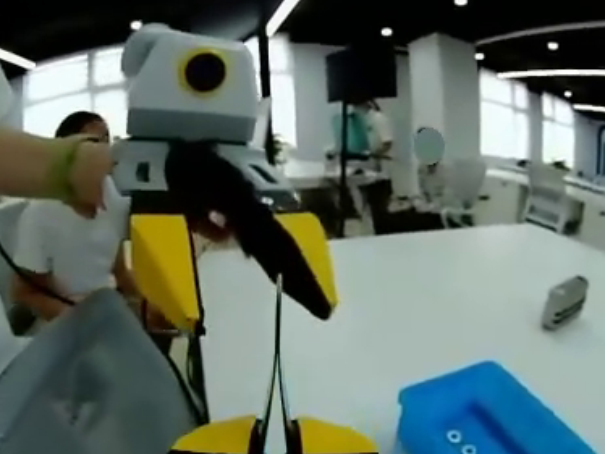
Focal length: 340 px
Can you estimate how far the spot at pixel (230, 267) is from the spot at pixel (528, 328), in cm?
~55.8 cm

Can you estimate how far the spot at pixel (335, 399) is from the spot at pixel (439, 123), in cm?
~410.6 cm

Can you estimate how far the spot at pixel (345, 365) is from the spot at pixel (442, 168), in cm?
~249.5 cm

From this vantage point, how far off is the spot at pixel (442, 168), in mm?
Close to 2541 mm.

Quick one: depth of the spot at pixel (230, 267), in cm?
It's roughly 67.5 cm from the lens.

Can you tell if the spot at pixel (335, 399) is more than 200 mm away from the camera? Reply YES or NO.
YES

